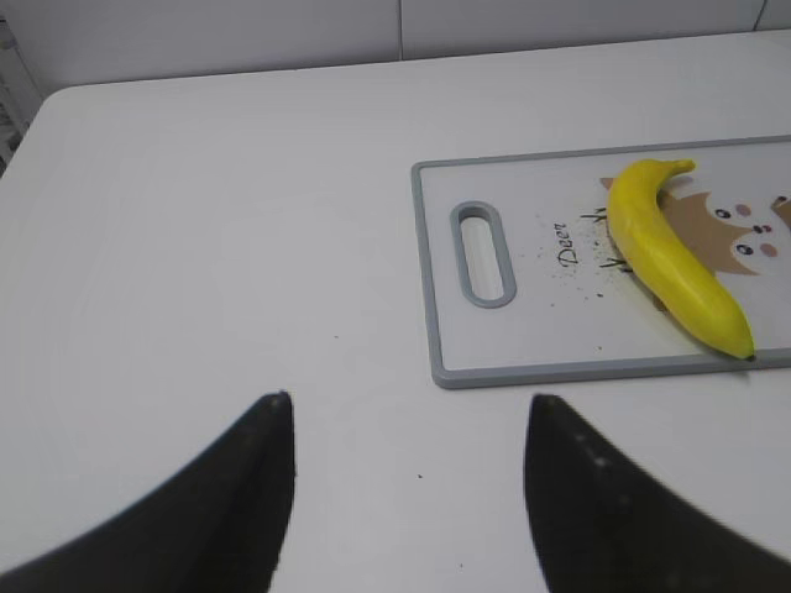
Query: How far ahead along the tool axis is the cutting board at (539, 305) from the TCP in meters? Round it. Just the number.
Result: 0.30
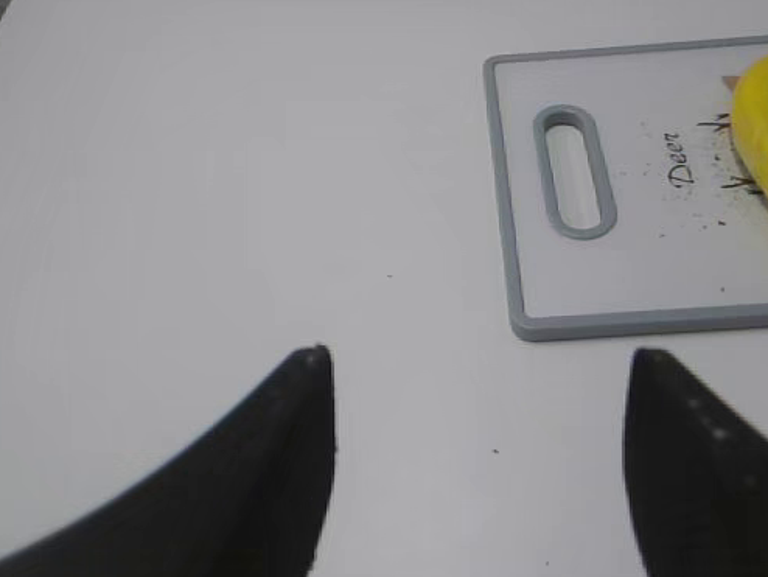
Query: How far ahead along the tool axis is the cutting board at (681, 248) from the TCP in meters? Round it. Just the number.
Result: 0.29
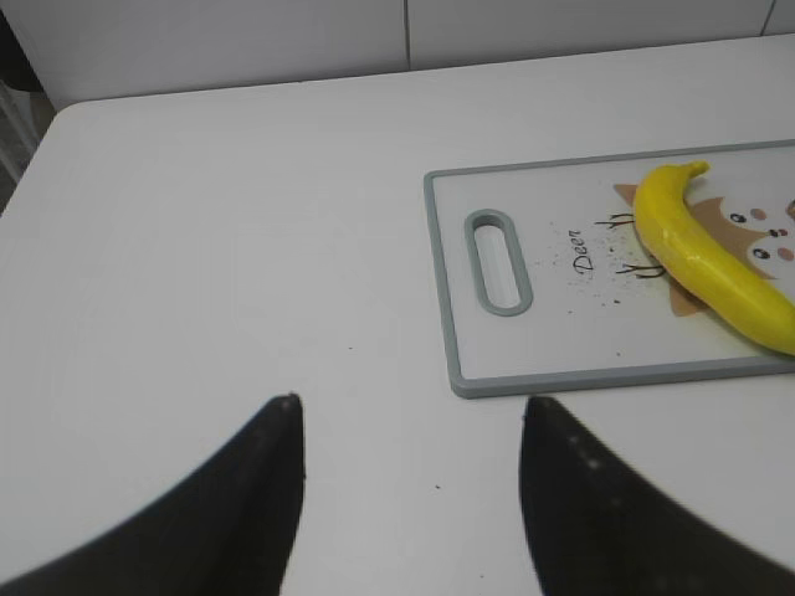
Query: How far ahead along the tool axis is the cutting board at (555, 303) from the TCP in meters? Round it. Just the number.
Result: 0.30
